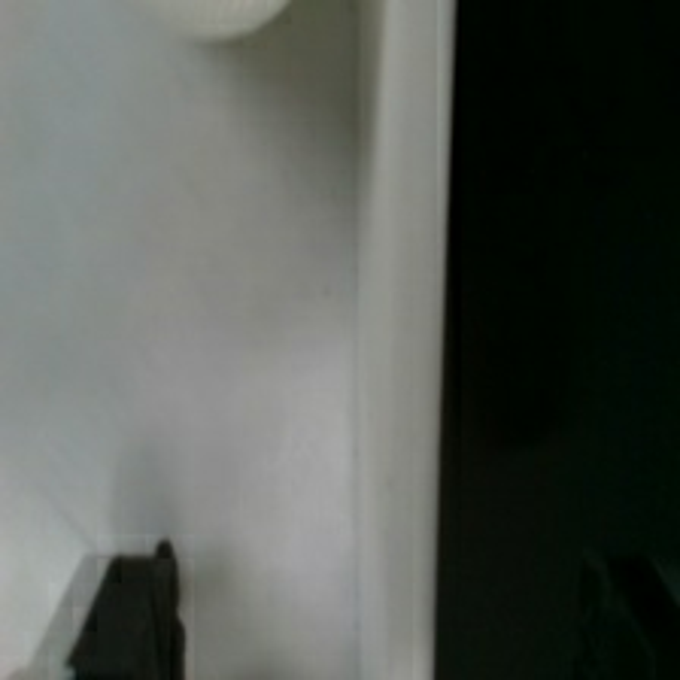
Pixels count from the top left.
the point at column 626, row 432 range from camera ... 101 mm.
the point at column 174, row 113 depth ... 76 mm.
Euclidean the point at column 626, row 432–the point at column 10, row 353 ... 117 mm.
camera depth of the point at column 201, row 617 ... 94 mm.
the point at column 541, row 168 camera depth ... 87 mm.
